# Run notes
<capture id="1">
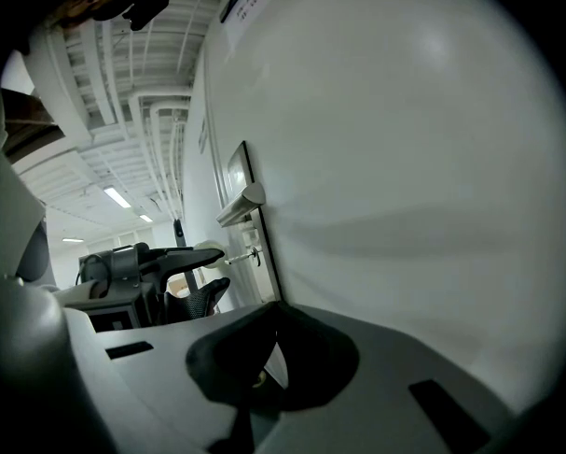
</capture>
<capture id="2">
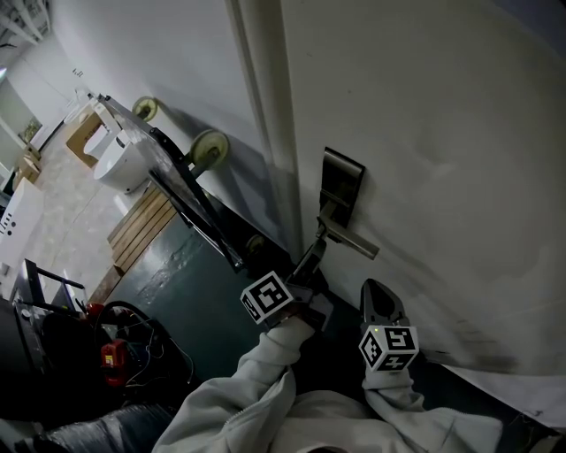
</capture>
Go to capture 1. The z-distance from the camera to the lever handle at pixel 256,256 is 25.3 centimeters.
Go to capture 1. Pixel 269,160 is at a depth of 18.8 centimeters.
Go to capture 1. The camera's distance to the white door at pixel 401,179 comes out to 8.2 centimeters.
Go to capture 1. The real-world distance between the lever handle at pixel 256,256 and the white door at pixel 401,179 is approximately 23.5 centimeters.
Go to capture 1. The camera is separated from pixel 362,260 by 11.7 centimeters.
